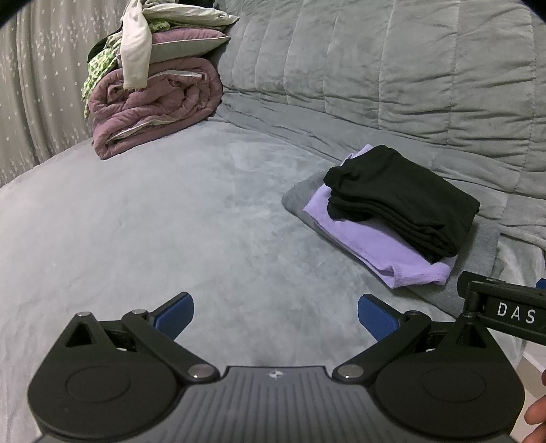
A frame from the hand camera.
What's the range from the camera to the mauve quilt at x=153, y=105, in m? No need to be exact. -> 0.76 m
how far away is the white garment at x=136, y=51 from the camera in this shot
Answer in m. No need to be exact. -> 0.57 m
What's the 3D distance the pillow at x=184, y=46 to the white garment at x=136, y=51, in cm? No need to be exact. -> 19 cm
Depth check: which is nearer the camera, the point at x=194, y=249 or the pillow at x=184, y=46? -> The point at x=194, y=249
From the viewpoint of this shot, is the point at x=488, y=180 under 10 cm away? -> No
